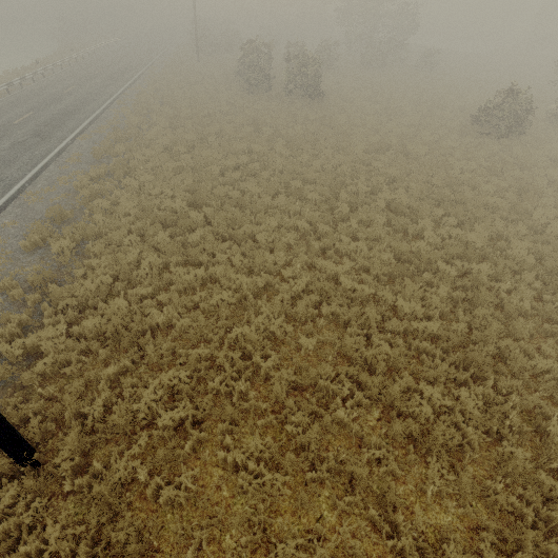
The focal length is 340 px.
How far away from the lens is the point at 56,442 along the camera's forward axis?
581 centimetres

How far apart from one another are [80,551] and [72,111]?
23.5 metres

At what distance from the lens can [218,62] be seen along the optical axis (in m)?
34.5

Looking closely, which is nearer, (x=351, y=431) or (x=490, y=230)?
(x=351, y=431)

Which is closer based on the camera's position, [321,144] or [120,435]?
[120,435]

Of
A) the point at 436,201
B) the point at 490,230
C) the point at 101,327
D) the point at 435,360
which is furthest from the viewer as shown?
the point at 436,201

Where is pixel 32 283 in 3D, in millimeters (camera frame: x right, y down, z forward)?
(-6600, 106, 8967)

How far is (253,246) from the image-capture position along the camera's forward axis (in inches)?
413

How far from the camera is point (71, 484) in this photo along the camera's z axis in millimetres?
5687

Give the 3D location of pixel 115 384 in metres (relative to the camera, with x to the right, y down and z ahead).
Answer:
(-3.46, 2.22, 7.23)

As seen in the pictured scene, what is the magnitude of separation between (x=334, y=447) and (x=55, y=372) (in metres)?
5.99

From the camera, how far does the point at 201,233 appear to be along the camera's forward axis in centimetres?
1064

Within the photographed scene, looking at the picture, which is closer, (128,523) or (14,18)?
(128,523)

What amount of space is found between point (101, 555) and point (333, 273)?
24.7 ft

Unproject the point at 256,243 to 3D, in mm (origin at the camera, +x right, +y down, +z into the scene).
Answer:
(-720, -1149, 10689)

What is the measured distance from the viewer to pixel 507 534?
528 centimetres

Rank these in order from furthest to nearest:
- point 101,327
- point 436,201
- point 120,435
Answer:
point 436,201 > point 101,327 > point 120,435

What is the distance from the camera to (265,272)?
9921 millimetres

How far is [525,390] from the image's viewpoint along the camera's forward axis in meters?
7.47
